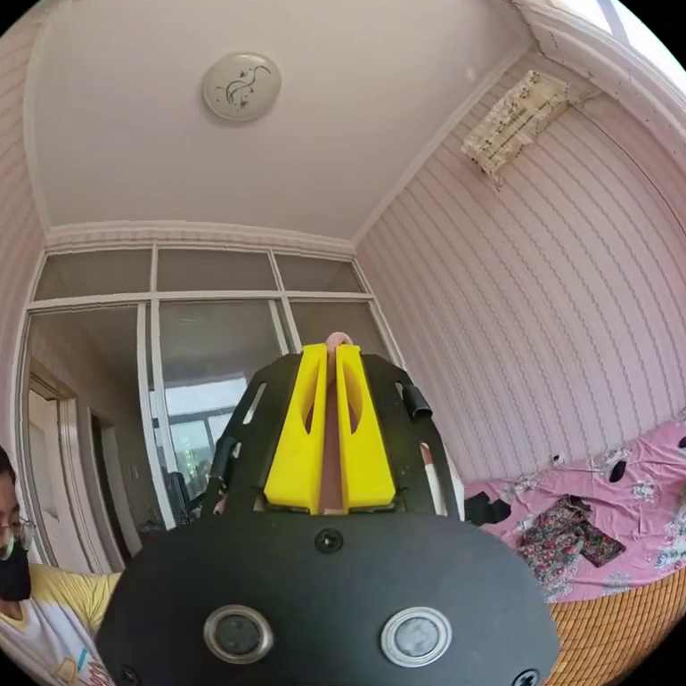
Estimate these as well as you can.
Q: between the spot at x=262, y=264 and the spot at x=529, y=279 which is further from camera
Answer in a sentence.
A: The more distant is the spot at x=262, y=264.
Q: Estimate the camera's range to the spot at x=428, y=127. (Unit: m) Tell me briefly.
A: Depth: 1.51 m.
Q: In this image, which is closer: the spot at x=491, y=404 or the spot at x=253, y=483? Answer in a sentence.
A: I'd say the spot at x=253, y=483.
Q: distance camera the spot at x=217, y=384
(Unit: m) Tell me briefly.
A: 1.54 m or so.
